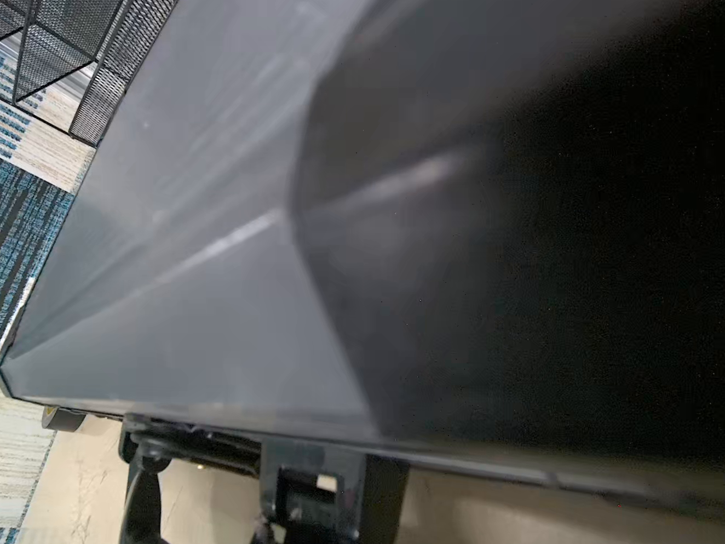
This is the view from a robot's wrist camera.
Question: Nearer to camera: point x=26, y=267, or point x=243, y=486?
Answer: point x=243, y=486

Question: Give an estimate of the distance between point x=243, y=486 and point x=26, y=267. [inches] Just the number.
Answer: 22.3

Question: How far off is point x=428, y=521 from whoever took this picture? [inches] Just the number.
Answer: 4.4

